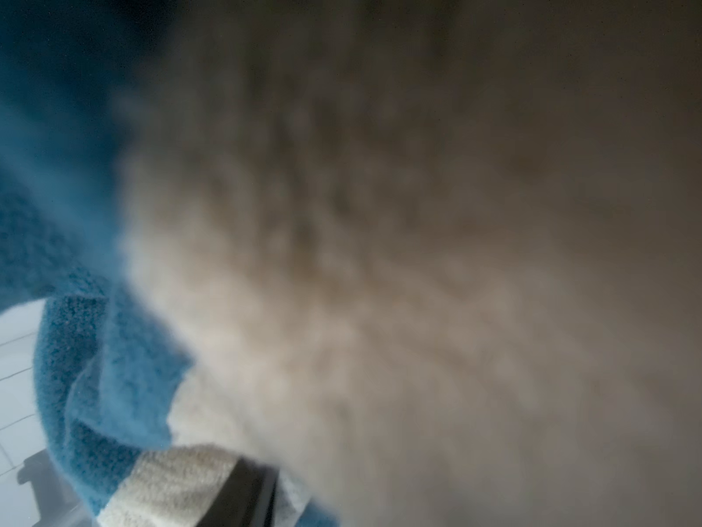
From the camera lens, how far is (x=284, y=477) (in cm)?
7.1

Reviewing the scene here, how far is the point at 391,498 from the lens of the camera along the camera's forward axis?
0.181 feet

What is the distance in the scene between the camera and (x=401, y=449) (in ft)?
0.18

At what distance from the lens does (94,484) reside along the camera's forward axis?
0.08 meters

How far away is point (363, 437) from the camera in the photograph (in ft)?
0.18

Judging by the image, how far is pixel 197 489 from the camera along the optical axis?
7.9cm
